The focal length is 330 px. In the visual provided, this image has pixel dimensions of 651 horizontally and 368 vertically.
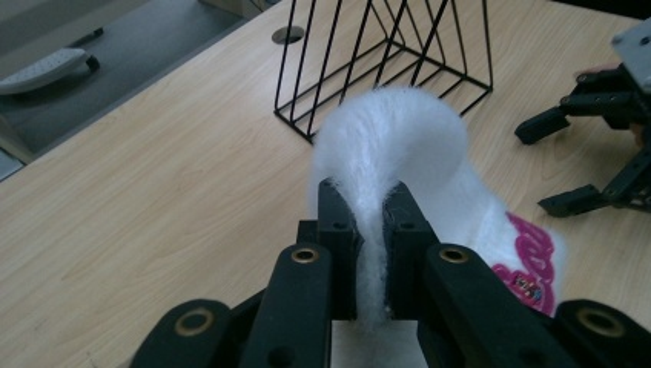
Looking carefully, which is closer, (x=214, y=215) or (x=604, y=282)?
(x=604, y=282)

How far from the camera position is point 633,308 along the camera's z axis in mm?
232

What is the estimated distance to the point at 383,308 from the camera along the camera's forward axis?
0.085m

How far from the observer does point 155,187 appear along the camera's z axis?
351 mm

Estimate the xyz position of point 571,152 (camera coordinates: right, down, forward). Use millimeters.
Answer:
(230, -30, 310)

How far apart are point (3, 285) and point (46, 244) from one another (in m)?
0.045

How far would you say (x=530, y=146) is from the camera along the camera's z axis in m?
0.319

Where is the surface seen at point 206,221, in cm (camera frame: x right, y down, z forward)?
(-11.4, 3.6, 31.8)

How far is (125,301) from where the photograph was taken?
28.2 centimetres

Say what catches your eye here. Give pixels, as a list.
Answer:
- white fabric (387, 146)

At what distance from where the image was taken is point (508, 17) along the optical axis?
0.445 metres

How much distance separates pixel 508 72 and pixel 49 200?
53.3cm

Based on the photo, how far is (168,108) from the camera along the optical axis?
42.3 centimetres

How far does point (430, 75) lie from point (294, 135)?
0.177m

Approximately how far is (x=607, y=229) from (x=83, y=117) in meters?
1.732

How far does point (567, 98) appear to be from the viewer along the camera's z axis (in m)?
0.286

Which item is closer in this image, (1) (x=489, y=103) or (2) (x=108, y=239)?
(2) (x=108, y=239)

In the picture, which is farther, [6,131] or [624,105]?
[6,131]
